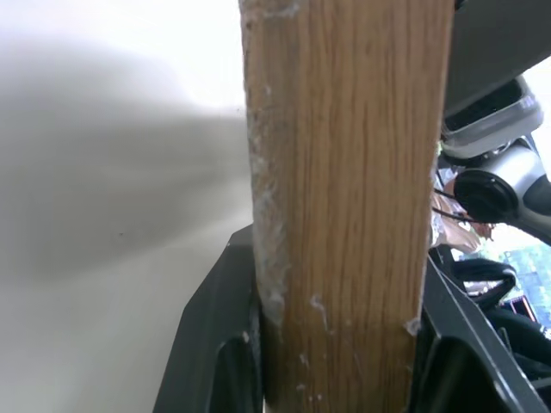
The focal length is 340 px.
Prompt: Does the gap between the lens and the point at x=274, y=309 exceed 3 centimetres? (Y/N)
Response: Y

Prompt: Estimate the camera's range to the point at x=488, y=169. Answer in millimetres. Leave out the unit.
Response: 315

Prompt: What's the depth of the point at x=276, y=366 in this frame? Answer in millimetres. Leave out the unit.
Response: 63

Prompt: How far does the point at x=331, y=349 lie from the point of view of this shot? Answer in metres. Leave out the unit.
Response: 0.060

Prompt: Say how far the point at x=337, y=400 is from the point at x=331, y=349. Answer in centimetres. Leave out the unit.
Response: 1.0

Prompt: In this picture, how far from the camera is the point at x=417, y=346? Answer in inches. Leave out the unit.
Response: 2.3

